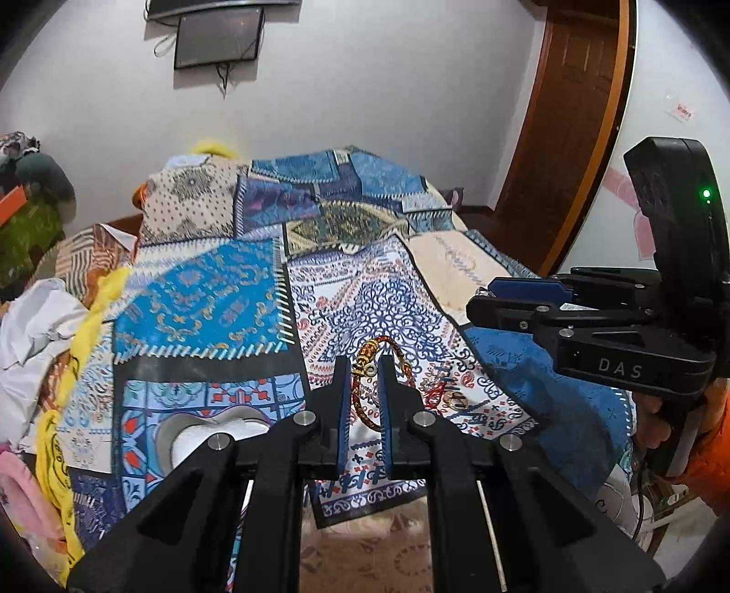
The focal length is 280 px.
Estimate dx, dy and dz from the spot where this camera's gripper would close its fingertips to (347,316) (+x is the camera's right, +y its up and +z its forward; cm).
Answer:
(-1.8, 1.1, 16.3)

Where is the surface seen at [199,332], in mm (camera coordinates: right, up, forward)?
(-179, -42, 263)

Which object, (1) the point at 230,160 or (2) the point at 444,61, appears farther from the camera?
(2) the point at 444,61

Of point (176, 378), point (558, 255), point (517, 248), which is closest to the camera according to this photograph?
point (176, 378)

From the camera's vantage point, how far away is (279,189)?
24.69 inches

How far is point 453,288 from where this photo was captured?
348mm

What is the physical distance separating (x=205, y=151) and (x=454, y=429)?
153.2cm

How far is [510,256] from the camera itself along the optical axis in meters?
1.906

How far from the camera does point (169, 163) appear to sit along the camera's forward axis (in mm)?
549

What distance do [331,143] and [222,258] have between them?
1.274 metres

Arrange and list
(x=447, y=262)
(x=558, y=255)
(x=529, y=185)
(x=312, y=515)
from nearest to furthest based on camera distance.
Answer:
1. (x=312, y=515)
2. (x=447, y=262)
3. (x=558, y=255)
4. (x=529, y=185)

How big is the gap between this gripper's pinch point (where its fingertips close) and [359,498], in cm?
9.0

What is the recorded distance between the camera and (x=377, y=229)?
528mm

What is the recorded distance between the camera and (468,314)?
6.39 inches

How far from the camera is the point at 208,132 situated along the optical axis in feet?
3.464

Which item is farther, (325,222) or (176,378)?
(325,222)

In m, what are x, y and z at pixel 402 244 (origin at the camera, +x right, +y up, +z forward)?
(0.051, 0.068, 0.381)

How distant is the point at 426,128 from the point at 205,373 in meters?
1.790

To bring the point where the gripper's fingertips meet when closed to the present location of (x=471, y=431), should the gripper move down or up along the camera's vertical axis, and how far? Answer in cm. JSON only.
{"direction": "down", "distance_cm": 6.7}

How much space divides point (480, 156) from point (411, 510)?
2228mm

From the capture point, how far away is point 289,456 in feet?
0.206

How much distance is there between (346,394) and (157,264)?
53.3 cm

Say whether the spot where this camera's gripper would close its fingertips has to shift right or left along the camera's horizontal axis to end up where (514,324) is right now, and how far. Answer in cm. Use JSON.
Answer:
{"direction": "right", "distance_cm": 8.0}

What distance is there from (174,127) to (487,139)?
2037mm

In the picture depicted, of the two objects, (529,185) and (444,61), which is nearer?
(444,61)

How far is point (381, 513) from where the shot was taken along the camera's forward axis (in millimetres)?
129

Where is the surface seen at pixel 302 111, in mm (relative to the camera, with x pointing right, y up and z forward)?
(-324, 936, 1196)
